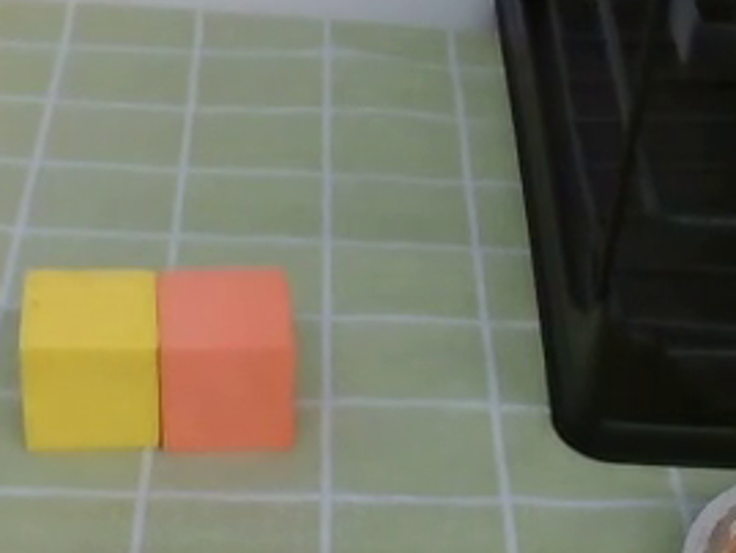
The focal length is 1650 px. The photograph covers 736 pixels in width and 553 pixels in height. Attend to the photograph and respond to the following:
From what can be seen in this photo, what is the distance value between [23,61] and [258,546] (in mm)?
286

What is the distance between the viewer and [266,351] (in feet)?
1.489

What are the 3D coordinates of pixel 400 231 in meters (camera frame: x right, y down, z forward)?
(0.011, -0.016, 0.573)

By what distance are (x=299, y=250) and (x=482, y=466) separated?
122 millimetres

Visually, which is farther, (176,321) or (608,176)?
(608,176)

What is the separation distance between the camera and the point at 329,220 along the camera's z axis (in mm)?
577

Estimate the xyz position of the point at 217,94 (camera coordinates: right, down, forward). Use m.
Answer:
(-0.057, -0.069, 0.647)

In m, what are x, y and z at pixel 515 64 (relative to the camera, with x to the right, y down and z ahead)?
(0.058, -0.083, 0.659)

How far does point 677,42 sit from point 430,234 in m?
0.179

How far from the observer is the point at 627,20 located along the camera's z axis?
25.88 inches

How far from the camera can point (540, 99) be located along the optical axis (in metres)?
0.612

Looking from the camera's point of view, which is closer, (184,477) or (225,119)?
(184,477)

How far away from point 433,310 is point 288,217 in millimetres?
71

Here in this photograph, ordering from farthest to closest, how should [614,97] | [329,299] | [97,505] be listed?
[614,97] > [329,299] > [97,505]

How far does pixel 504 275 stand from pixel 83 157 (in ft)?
0.525

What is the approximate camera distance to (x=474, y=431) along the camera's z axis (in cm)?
48.5

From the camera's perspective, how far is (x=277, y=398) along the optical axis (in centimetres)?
46.2

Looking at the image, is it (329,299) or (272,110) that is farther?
(272,110)

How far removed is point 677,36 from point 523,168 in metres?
0.202

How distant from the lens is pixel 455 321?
53.1 centimetres

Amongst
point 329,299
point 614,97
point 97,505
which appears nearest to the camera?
point 97,505

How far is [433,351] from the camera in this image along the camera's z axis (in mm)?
517

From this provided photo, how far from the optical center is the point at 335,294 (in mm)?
540
